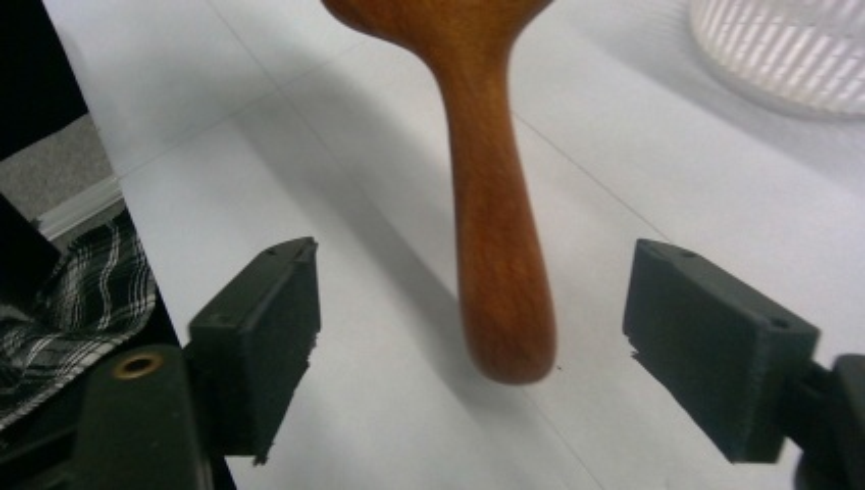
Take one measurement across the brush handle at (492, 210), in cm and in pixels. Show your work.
Real span ~ 9.8 cm
Endpoints: (471, 59), (517, 382)
Apparent span = sqrt((517 - 471)**2 + (382 - 59)**2) = 326 px
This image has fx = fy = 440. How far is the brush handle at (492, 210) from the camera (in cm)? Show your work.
Depth = focal length * real span / apparent span = 440 * 9.8 / 326 = 13.2 cm
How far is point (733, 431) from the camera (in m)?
0.07
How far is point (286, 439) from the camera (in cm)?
17.2
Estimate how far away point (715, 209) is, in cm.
19.8
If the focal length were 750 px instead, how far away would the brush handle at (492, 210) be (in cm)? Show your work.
Depth = focal length * real span / apparent span = 750 * 9.8 / 326 = 22.5 cm
